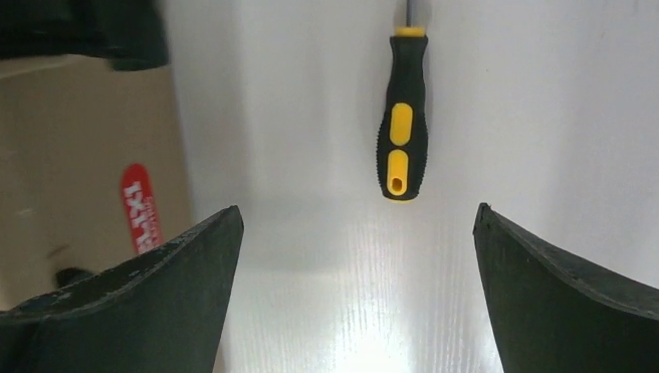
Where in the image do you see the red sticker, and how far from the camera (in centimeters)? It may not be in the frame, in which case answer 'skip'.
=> <139, 209>, 25 cm
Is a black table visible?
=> No
